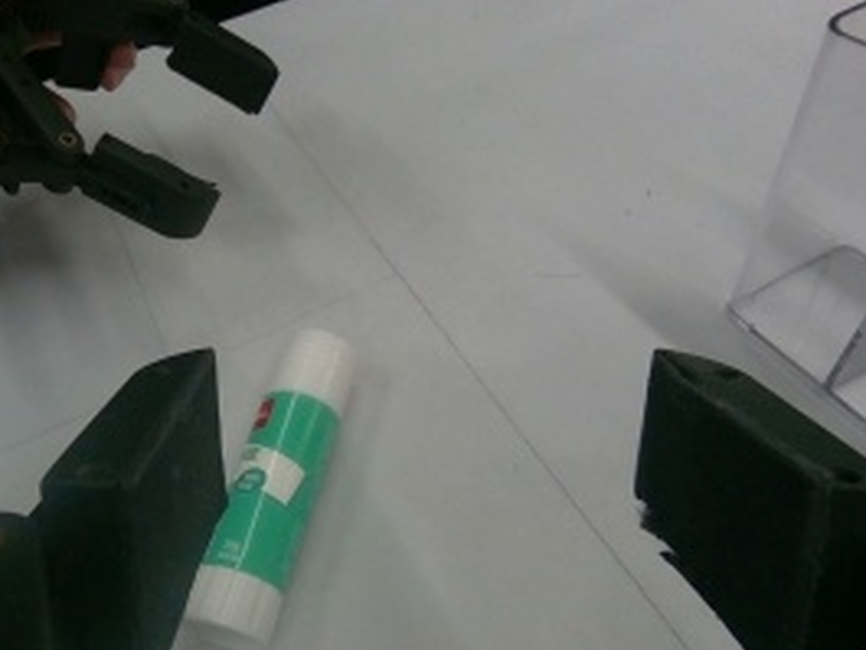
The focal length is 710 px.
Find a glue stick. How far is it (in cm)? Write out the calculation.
Pixel: (249, 553)
Opposite edges: (236, 476), (311, 501)
Size in the image = √((311 − 236)² + (501 − 476)²) = 79 px
Actual size ≈ 2.2 cm
Depth = focal length × actual size / size in the image = 710 × 2.2 / 79 = 19.8 cm
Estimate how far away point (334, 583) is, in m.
0.202
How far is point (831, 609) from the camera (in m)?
0.071
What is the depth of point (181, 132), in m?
0.354
